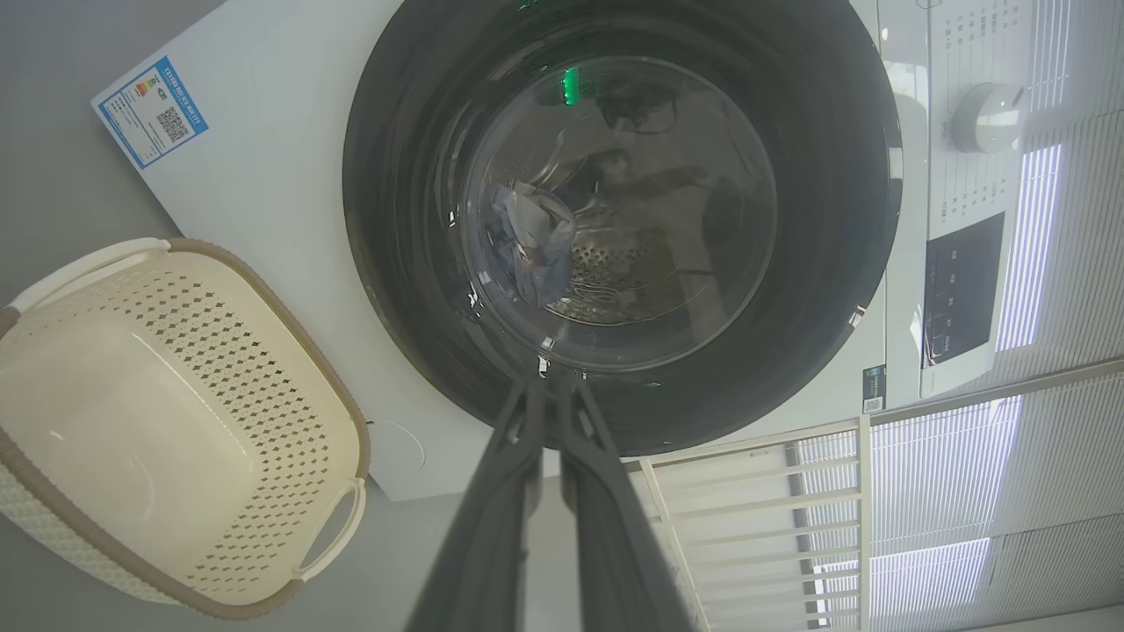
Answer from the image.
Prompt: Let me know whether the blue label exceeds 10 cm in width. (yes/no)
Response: No.

